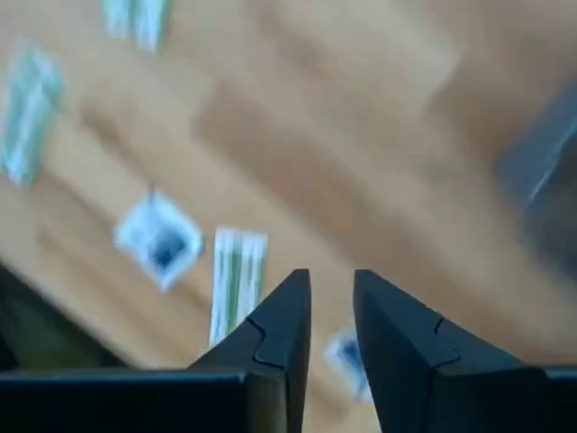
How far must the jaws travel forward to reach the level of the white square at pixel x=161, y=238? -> 16 cm.
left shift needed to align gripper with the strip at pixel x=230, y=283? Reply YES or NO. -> YES.
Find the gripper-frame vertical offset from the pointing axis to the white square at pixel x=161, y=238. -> 6 cm down.
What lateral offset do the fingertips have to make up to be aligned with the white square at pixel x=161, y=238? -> 11 cm to the left.
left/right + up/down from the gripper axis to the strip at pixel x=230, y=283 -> 6 cm to the left / 9 cm down.
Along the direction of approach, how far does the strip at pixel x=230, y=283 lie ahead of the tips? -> 15 cm.
